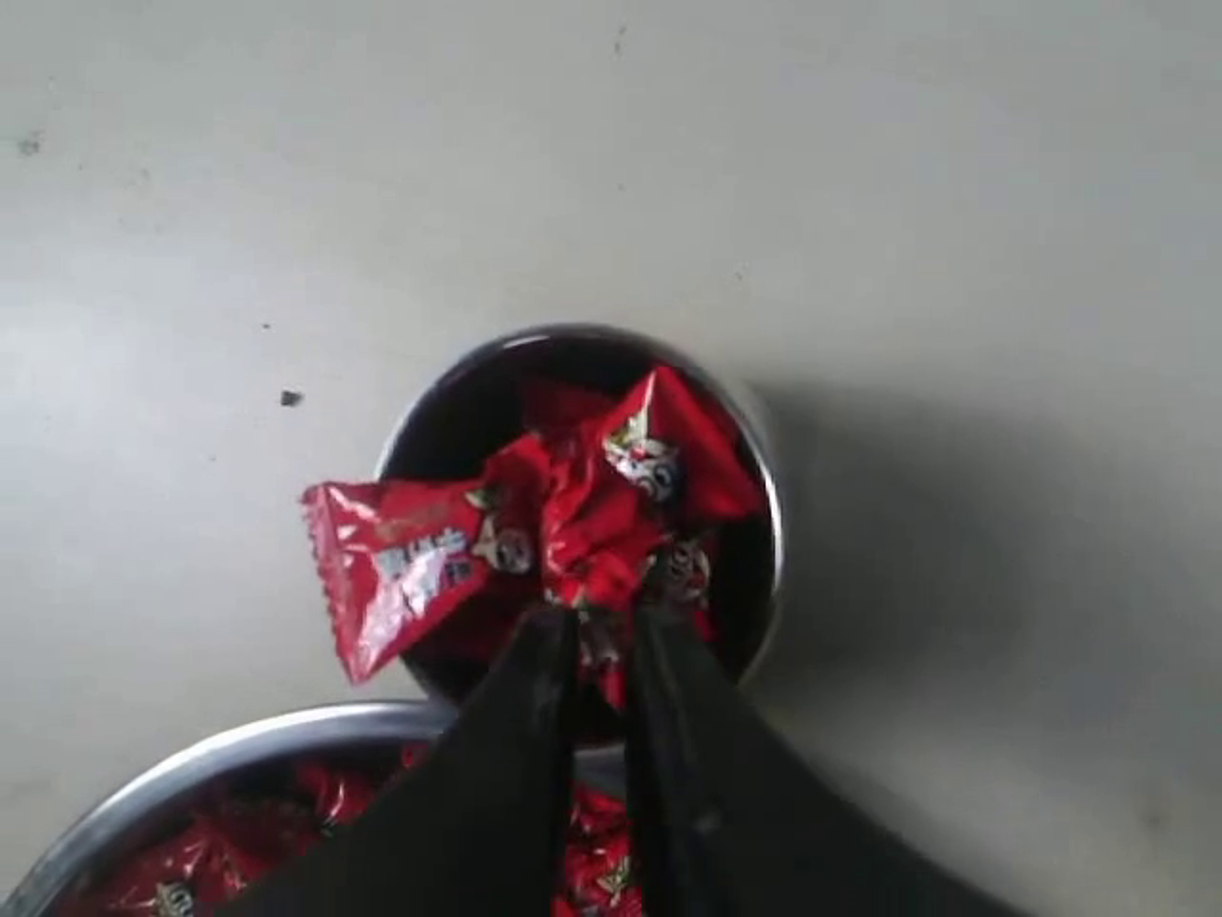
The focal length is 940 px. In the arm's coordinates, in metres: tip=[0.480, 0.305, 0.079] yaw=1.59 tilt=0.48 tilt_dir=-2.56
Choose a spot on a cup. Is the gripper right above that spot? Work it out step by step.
Cup: pixel (764, 480)
Spot straight below the gripper: (710, 577)
Offset right in the picture ≈ 0.017 m
Offset up in the picture ≈ 0.024 m
Picture right, in the arm's axes = (cos(yaw), sin(yaw)) = (cos(1.59), sin(1.59)) = (-0.019, 1.000)
Picture up, in the arm's axes = (-sin(yaw), cos(yaw)) = (-1.000, -0.019)
Move = offset right × picture right + offset up × picture up = 0.017 × (-0.019, 1.000) + 0.024 × (-1.000, -0.019) = (-0.024, 0.017) m
New position = tip + move = (0.480, 0.305) + (-0.024, 0.017) = (0.456, 0.322) m
Distance to move = √((-0.024)² + 0.017²) = 0.029 m
Lined up (within 0.02 m)? 0.029 ≥ 0.02, so no
